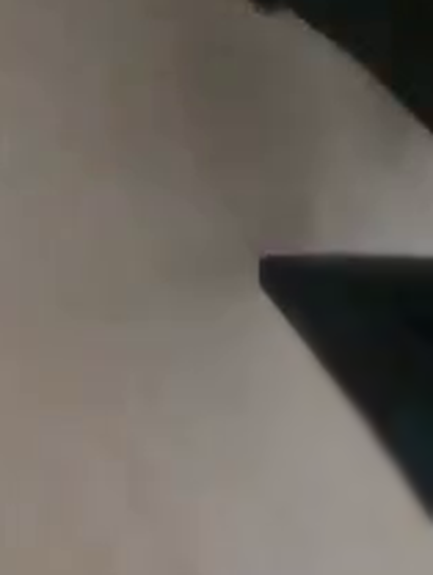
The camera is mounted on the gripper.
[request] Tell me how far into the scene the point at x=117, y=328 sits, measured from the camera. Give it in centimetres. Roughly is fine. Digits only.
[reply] 10
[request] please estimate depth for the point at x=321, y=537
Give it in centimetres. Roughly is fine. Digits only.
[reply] 12
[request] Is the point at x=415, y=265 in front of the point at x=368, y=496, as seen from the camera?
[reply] Yes.
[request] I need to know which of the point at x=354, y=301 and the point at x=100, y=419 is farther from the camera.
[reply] point at x=100, y=419
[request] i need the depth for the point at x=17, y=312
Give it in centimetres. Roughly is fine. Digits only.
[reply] 10
